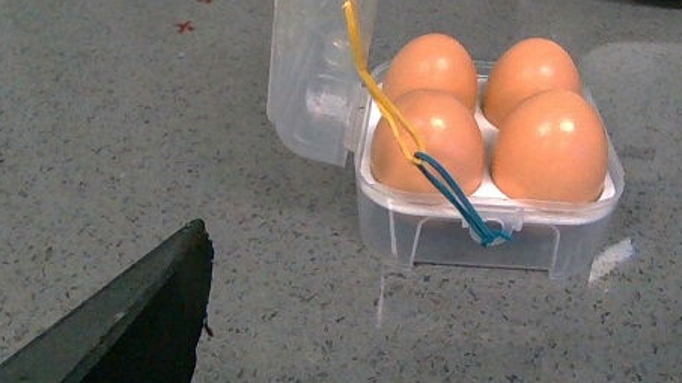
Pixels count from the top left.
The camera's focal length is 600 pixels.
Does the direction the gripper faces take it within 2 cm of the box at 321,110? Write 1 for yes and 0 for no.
0
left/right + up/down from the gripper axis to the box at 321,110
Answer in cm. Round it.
left by 4 cm, down by 3 cm
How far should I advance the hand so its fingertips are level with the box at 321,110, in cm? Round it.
10 cm
